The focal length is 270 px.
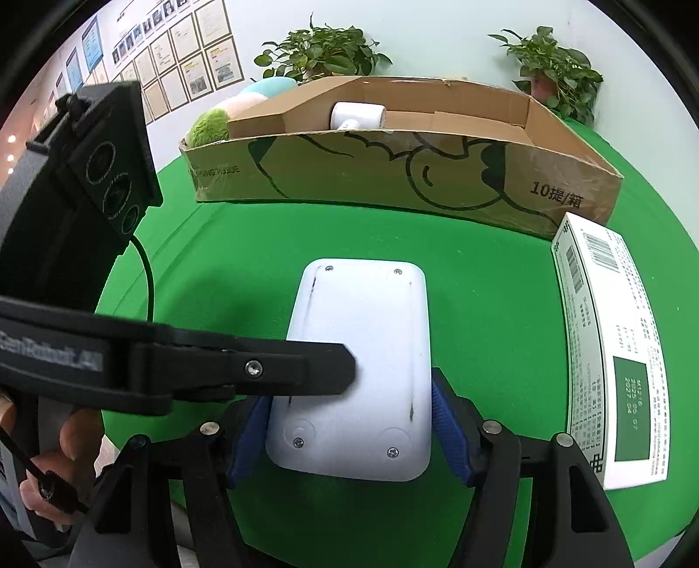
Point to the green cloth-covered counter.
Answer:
(219, 261)

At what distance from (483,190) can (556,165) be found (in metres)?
0.064

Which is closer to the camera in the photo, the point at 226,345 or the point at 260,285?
the point at 226,345

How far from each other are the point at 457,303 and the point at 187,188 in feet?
1.314

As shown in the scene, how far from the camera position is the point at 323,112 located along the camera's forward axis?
24.9 cm

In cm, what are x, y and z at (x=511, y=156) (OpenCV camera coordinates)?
(11.3, -10.2, 14.4)

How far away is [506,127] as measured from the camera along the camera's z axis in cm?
35.4

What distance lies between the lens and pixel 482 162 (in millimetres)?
157

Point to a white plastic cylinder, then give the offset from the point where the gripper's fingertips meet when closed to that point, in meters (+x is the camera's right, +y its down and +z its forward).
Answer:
(358,115), offset (0.009, -0.261, 0.139)

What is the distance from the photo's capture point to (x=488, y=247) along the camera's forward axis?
185 millimetres

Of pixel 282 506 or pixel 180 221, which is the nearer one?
pixel 282 506

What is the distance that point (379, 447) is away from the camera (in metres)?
0.095

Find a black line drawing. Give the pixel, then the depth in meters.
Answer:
[393,174], 0.191 meters

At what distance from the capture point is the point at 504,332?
14.4cm

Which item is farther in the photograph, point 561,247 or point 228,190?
point 228,190

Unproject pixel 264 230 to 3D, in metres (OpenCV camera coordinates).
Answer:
(-0.078, -0.065, 0.229)

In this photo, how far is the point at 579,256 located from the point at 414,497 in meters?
0.174

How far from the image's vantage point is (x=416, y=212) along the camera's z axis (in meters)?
0.218

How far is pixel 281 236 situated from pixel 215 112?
0.568 ft

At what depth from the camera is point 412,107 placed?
0.421 m
